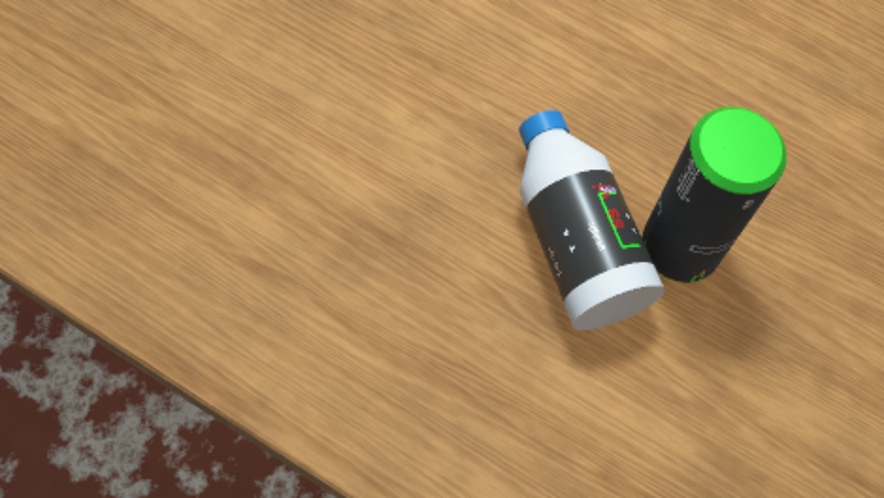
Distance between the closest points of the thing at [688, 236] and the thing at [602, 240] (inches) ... 0.3
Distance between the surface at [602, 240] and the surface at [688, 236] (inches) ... 2.0
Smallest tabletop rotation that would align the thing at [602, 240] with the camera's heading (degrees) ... 23
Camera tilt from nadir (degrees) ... 24
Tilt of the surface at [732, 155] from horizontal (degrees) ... 0
